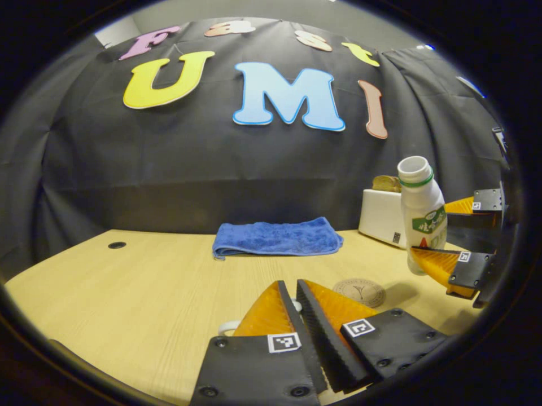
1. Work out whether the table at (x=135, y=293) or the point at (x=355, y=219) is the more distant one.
the point at (x=355, y=219)
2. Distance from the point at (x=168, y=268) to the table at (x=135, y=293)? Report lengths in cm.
11.6 cm
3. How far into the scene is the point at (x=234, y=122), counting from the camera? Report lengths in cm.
51.1 cm
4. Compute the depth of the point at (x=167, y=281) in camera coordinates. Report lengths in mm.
264 mm
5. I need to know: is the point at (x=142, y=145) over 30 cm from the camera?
yes
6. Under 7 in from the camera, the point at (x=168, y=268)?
no
